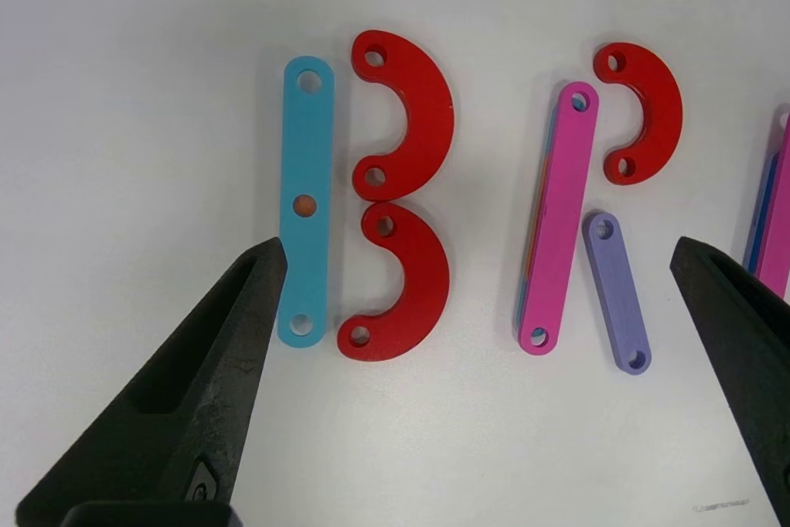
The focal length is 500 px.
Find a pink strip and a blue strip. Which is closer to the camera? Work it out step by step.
Pink strip: pixel (574, 124), depth ≈ 23.4 cm
Blue strip: pixel (306, 138), depth ≈ 20.4 cm
Compare the depths: 20.4 < 23.4
Closer to the camera: blue strip
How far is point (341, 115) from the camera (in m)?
0.218
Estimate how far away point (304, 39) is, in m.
0.212
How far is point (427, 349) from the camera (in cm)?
23.9
